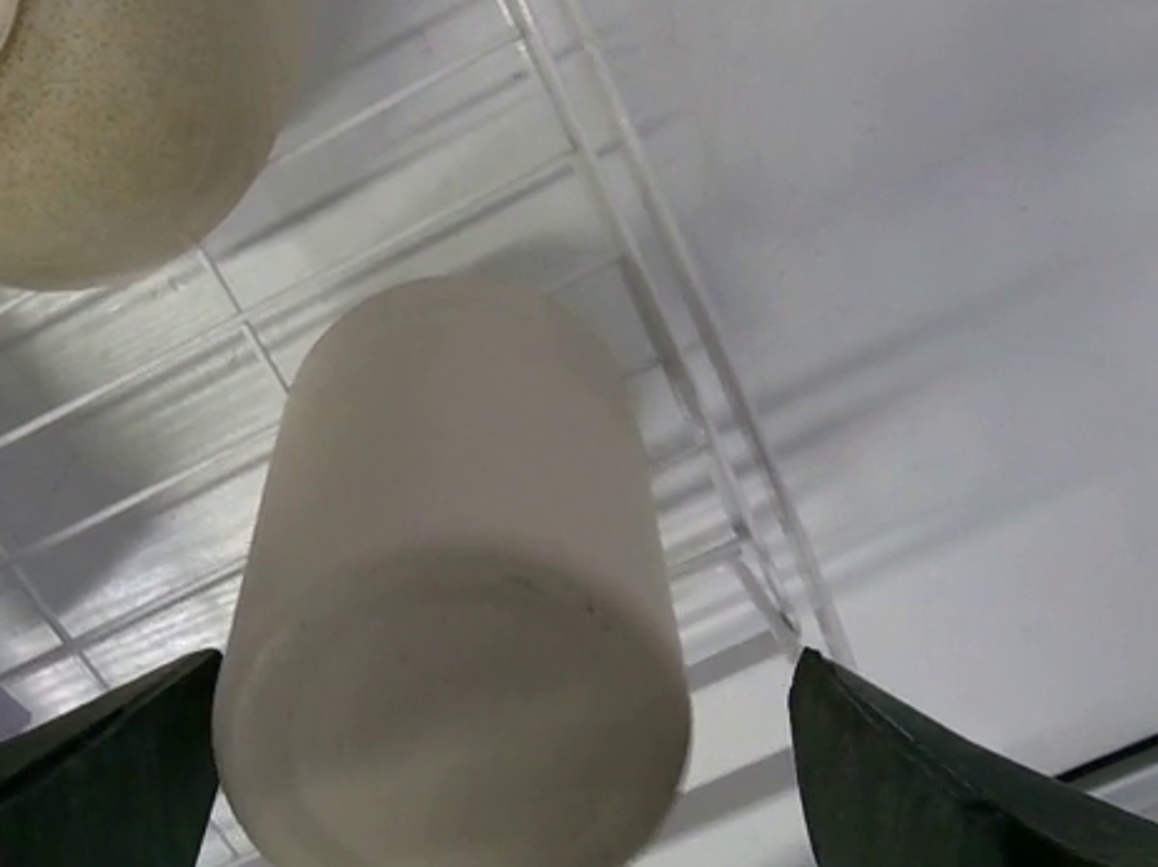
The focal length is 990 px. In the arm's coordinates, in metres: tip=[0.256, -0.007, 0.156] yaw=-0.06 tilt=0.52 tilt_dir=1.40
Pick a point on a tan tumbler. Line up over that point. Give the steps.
Tan tumbler: pixel (452, 702)
Spot straight below the gripper: (506, 680)
Offset right in the picture ≈ -0.007 m
Offset up in the picture ≈ 0.012 m, after correcting for the viewing angle (in raw pixels, the point is below the landing spot)
Picture right, in the arm's axes = (cos(yaw), sin(yaw)) = (cos(-0.06), sin(-0.06)) = (0.998, -0.060)
Picture up, in the arm's axes = (-sin(yaw), cos(yaw)) = (0.060, 0.998)
Move = offset right * picture right + offset up * picture up = -0.007 * (0.998, -0.060) + 0.012 * (0.060, 0.998) = (-0.006, 0.012) m
New position = tip + move = (0.256, -0.007) + (-0.006, 0.012) = (0.250, 0.005) m
Length of the move = sqrt((-0.006)^2 + 0.012^2) = 0.013 m
Lined up before moving (within 0.02 m)? 0.013 < 0.02, so yes
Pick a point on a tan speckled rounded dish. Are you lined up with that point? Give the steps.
Tan speckled rounded dish: pixel (6, 124)
Spot straight below the gripper: (506, 680)
Offset right in the picture ≈ -0.078 m
Offset up in the picture ≈ 0.080 m
Picture right, in the arm's axes = (cos(yaw), sin(yaw)) = (cos(-0.06), sin(-0.06)) = (0.998, -0.060)
Picture up, in the arm's axes = (-sin(yaw), cos(yaw)) = (0.060, 0.998)
Move = offset right * picture right + offset up * picture up = -0.078 * (0.998, -0.060) + 0.080 * (0.060, 0.998) = (-0.073, 0.085) m
New position = tip + move = (0.256, -0.007) + (-0.073, 0.085) = (0.183, 0.078) m
Length of the move = sqrt((-0.073)^2 + 0.085^2) = 0.112 m
Lined up (within 0.02 m)? 0.112 >= 0.02, so no
